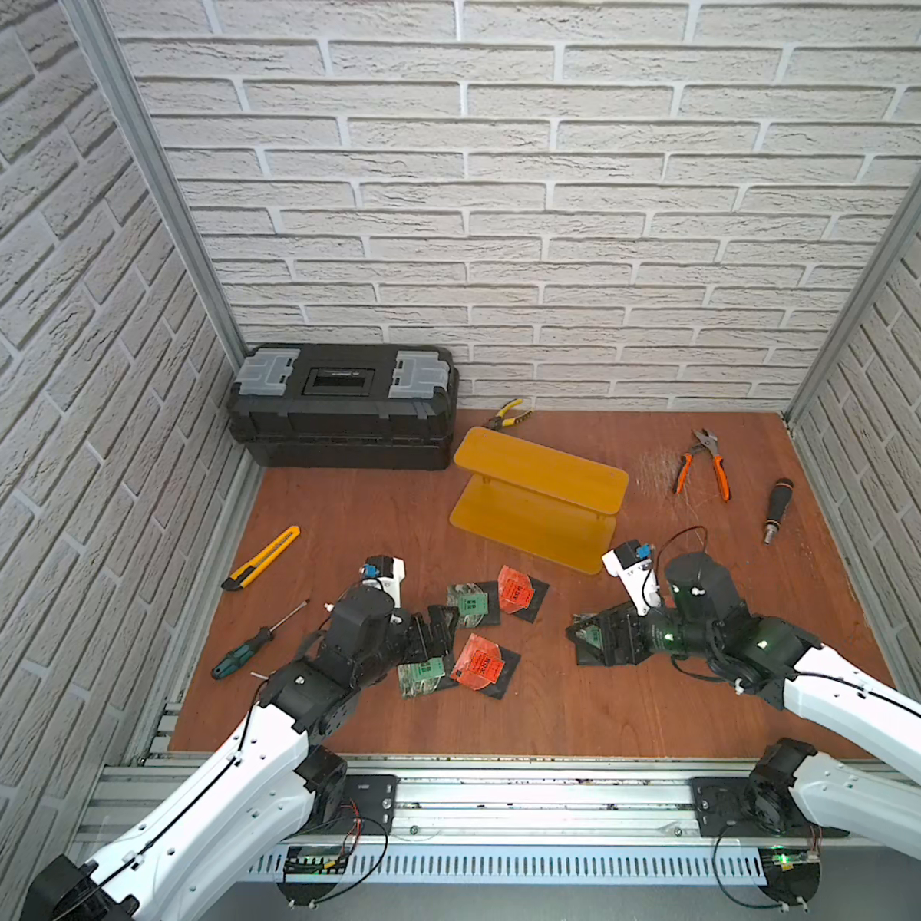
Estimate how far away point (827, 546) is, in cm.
102.5
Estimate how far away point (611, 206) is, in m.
0.919
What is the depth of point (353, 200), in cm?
90.8
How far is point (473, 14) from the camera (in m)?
0.715
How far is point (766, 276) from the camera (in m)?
1.020
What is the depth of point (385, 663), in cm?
68.3
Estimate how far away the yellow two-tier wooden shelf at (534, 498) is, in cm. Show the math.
True span ≈ 19.3 cm
Edges: (519, 548), (549, 449)
Apparent span = √((549 - 519)² + (548 - 449)²) = 103 px
Focal length ≈ 560 px
Depth = focal length · true span / apparent span = 560 · 19.3 / 103 = 104.9 cm
